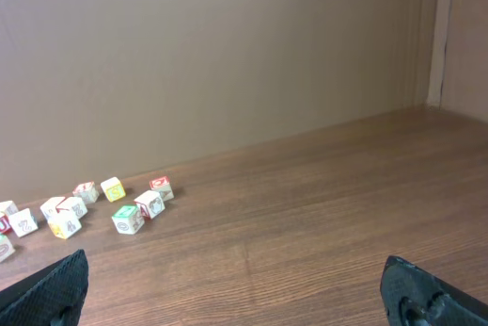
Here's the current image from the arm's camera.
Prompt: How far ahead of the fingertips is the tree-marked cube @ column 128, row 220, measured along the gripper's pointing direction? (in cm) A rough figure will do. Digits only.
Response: 28

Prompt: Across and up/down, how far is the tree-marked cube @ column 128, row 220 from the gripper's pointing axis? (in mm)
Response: left: 152, down: 186

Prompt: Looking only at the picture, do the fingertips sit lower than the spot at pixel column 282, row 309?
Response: no

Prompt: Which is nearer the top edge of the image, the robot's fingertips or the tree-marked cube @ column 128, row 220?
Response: the tree-marked cube @ column 128, row 220

